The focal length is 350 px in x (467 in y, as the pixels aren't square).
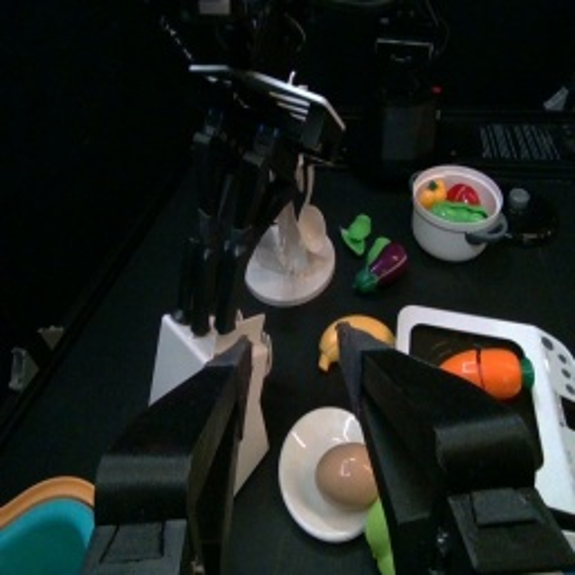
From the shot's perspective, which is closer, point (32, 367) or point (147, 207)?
point (32, 367)

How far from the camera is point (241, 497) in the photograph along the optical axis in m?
0.349

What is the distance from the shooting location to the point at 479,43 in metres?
0.711

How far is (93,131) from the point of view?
1.660 ft

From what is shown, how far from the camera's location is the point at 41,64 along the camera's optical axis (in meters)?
0.423

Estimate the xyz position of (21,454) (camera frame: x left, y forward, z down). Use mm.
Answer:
(304, 396, 140)

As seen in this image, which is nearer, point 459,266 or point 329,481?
point 329,481

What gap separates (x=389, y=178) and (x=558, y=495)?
1.464 feet

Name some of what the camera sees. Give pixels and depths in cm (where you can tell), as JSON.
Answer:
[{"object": "banana", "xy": [367, 324]}, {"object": "white scale", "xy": [551, 443], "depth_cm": 31.3}, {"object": "utensil stand", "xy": [293, 259], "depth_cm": 48.6}, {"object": "knife block", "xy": [207, 349]}, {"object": "carrot", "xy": [479, 367], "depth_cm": 32.7}]

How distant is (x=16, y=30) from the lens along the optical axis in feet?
1.292

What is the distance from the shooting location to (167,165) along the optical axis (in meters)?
0.696

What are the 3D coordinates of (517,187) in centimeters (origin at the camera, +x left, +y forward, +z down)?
(-39.4, 60.0, -13.3)

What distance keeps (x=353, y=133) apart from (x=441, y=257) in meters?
0.325

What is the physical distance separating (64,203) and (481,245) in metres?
0.575

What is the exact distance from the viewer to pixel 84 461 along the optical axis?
1.258 feet

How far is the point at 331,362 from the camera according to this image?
0.420m

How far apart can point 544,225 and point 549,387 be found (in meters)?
0.263

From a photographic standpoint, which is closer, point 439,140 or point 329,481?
point 329,481
